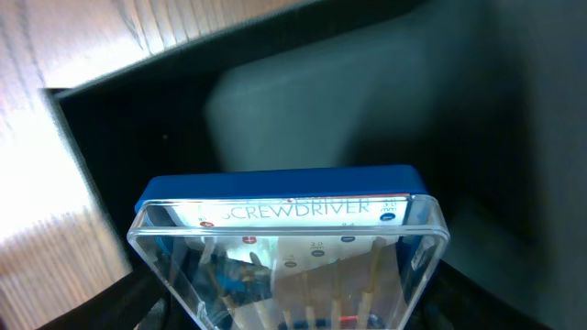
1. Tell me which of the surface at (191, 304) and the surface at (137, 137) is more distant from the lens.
Probably the surface at (137, 137).
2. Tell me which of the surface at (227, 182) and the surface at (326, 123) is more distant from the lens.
Probably the surface at (326, 123).
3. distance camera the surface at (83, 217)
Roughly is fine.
Roughly 0.22 m.
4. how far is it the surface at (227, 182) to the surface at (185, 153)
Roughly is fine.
That's roughly 0.15 m.
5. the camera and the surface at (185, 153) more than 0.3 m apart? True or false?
false
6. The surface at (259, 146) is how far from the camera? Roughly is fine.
0.21 m or so.
